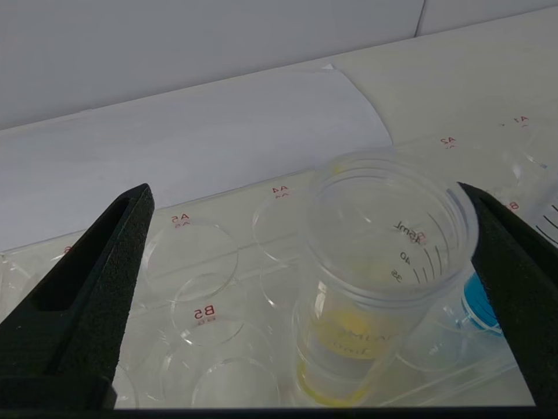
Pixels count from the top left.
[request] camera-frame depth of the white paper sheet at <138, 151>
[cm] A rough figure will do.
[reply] Approx. 25 cm.
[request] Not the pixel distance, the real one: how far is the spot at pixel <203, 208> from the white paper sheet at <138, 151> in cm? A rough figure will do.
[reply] Approx. 7 cm.
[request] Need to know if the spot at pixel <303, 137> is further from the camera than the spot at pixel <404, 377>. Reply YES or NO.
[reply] YES.
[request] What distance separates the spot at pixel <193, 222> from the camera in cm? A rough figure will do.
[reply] Approx. 22 cm.
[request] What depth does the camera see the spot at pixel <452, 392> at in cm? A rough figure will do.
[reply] Approx. 16 cm.
